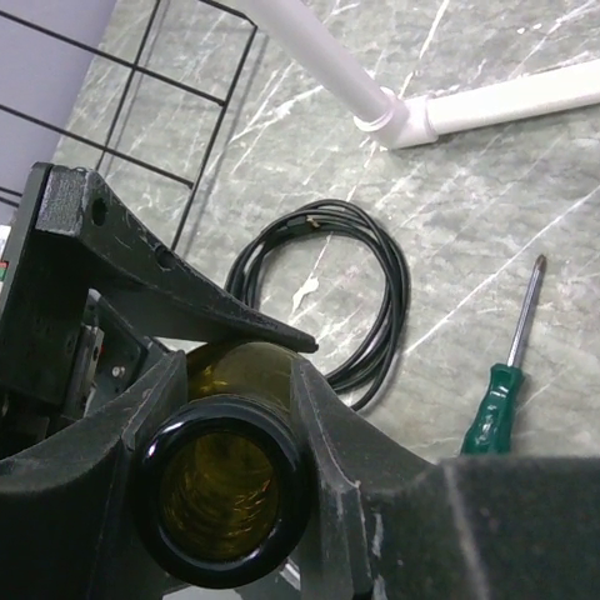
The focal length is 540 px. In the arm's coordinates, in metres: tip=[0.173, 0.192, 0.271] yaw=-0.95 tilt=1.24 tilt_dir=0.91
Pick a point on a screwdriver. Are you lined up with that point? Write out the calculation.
Screwdriver: pixel (485, 440)
Going straight down, the gripper lands at: (237, 365)
Error right in the image ≈ -0.012 m, ignoring height (the point only appears right of the landing spot because of the viewpoint)
Error up in the image ≈ -0.018 m
Image right, in the arm's axes = (cos(yaw), sin(yaw)) = (cos(-0.95), sin(-0.95)) = (0.582, -0.813)
Image up, in the arm's axes = (-sin(yaw), cos(yaw)) = (0.813, 0.582)
Move = error right × image right + error up × image up = -0.012 × (0.582, -0.813) + (-0.018) × (0.813, 0.582) = (-0.022, -0.001) m
New position = tip + move = (0.173, 0.192) + (-0.022, -0.001) = (0.151, 0.191) m
Distance to move = √((-0.022)² + (-0.001)²) = 0.022 m
Lined up (within 0.02 m)? 0.022 ≥ 0.02, so no
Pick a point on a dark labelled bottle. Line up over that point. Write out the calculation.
Dark labelled bottle: pixel (224, 478)
Going straight down, the gripper lands at: (237, 365)
Error right in the image ≈ 0.025 m, ignoring height (the point only appears left of the landing spot because of the viewpoint)
Error up in the image ≈ -0.027 m
Image right, in the arm's axes = (cos(yaw), sin(yaw)) = (cos(-0.95), sin(-0.95)) = (0.582, -0.813)
Image up, in the arm's axes = (-sin(yaw), cos(yaw)) = (0.813, 0.582)
Move = error right × image right + error up × image up = 0.025 × (0.582, -0.813) + (-0.027) × (0.813, 0.582) = (-0.007, -0.036) m
New position = tip + move = (0.173, 0.192) + (-0.007, -0.036) = (0.166, 0.156) m
Distance to move = √((-0.007)² + (-0.036)²) = 0.037 m
Lined up to begin with (within 0.02 m)? 0.037 ≥ 0.02, so no
